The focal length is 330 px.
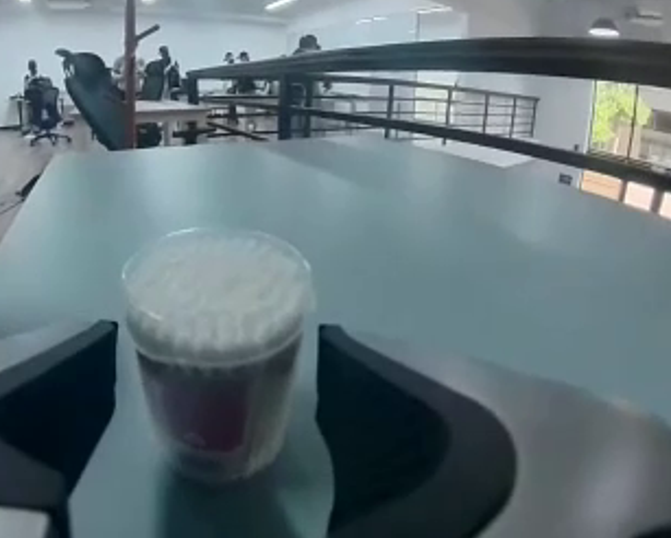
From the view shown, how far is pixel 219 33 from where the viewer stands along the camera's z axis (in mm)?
4244

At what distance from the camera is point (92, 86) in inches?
40.21

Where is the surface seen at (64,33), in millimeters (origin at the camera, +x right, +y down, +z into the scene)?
(-4427, -3843, 3296)

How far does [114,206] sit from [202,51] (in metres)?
5.519

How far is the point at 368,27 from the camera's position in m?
5.008

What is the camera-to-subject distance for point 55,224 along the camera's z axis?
0.245m

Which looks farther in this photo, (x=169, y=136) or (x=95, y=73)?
(x=169, y=136)

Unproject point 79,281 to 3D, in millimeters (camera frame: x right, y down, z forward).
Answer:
(-175, 19, 191)

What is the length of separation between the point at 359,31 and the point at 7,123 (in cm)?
694.0

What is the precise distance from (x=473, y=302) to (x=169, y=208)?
29.7 centimetres

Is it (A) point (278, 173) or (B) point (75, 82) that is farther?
(B) point (75, 82)

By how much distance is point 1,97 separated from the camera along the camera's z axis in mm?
3283

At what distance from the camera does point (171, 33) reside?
12.585 ft

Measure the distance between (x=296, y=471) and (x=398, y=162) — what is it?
59.2cm

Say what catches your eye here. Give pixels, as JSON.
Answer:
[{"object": "container", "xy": [217, 313]}]

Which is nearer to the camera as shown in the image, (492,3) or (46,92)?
(46,92)

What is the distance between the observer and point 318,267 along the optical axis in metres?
0.269

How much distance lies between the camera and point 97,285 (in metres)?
0.192
